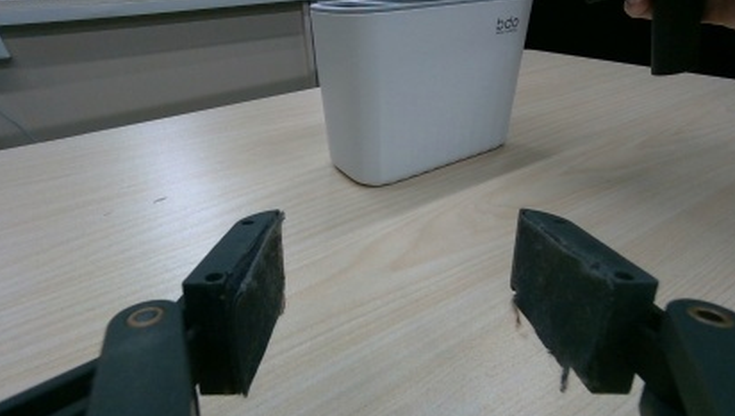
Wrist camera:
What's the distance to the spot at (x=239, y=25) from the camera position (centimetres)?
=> 135.9 cm
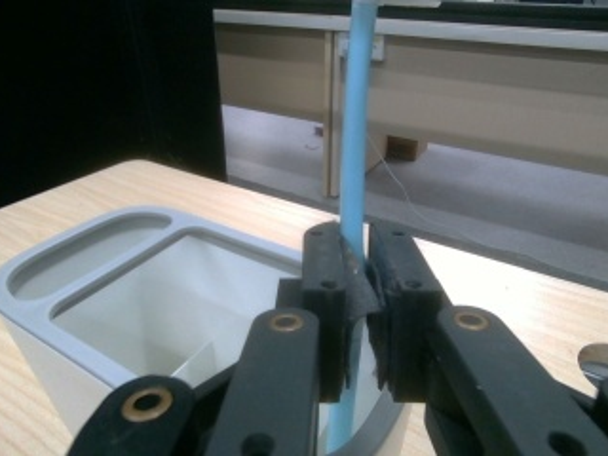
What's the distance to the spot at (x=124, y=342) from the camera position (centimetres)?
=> 18.3 cm
